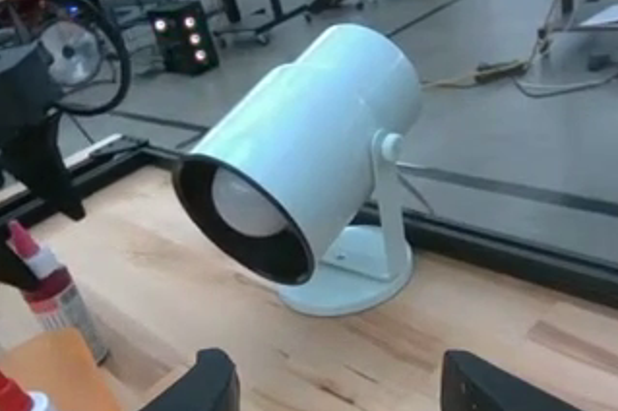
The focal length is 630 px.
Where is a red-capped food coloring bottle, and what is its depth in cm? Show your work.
Position in the image: (57, 303)
Endpoints: (30, 305), (73, 283)
Size in the image = √((73 − 30)² + (305 − 283)²) = 48 px
True size ≈ 3.2 cm
Depth = focal length × true size / size in the image = 630 × 3.2 / 48 = 42.0 cm
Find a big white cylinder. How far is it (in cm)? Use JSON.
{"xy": [289, 144], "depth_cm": 35.9}
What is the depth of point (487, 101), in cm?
297.5
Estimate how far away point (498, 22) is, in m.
3.65
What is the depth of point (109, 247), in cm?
63.1
